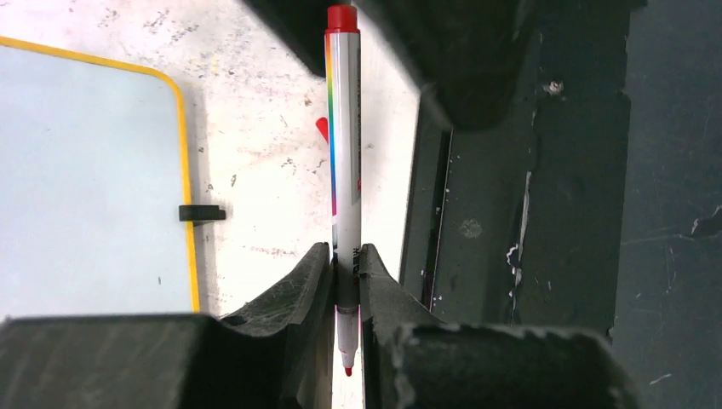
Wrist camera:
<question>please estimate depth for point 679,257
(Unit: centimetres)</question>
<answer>approximately 26.9 cm</answer>
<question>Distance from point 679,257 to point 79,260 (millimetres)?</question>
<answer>approximately 431 mm</answer>
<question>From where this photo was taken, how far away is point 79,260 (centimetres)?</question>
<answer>approximately 25.3 cm</answer>
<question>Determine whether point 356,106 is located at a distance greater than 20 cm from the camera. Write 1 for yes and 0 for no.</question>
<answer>0</answer>
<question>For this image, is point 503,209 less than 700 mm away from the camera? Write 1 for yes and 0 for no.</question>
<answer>1</answer>
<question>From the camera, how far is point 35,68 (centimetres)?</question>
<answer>approximately 25.4 cm</answer>
